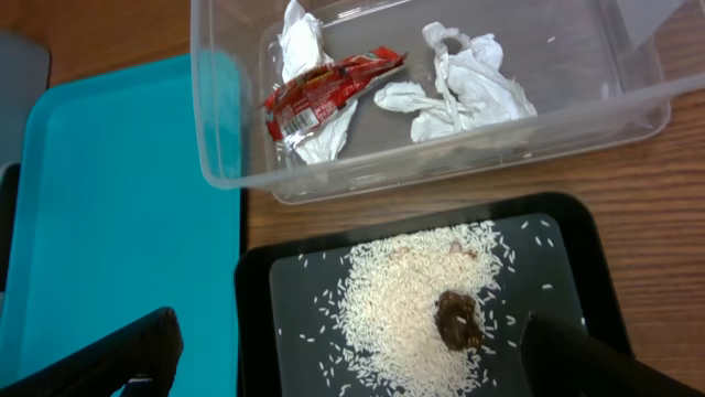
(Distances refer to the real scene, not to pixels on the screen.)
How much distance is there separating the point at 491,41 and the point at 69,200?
48.6cm

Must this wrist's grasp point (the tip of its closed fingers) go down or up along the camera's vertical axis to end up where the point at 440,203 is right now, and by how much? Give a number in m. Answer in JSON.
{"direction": "up", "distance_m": 0.029}

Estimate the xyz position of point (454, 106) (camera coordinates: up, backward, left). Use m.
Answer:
(0.069, -0.273, -0.080)

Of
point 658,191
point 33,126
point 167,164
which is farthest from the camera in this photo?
point 33,126

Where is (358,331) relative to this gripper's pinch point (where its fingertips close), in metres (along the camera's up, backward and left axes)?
(-0.078, -0.205, -0.008)

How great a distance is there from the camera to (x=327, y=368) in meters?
0.303

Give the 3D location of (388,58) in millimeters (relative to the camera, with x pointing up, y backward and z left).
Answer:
(119, -308, -34)

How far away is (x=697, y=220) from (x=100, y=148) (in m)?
0.571

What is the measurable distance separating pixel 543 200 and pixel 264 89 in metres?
0.267

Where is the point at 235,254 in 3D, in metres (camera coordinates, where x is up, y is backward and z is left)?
(-0.054, -0.337, 0.107)

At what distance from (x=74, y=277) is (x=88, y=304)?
0.039 metres

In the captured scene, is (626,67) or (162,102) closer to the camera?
(626,67)

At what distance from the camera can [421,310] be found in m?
0.283

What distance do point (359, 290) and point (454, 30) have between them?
0.220 m

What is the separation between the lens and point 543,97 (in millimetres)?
286

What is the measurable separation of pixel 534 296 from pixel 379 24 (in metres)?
0.271

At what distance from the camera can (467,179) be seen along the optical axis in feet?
0.977

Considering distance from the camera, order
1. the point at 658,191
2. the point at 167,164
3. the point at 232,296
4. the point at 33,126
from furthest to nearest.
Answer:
the point at 33,126, the point at 167,164, the point at 232,296, the point at 658,191

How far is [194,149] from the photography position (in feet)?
1.251

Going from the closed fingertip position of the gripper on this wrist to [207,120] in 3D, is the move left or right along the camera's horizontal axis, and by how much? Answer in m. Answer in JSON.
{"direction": "left", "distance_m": 0.103}

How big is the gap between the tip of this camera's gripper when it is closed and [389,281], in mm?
208

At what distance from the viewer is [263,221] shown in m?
0.346

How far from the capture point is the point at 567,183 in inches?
10.87

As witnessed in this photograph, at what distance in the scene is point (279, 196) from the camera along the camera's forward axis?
33.1 centimetres

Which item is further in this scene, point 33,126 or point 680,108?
point 33,126

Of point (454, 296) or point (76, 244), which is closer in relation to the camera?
point (454, 296)

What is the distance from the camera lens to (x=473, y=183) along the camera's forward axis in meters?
0.296
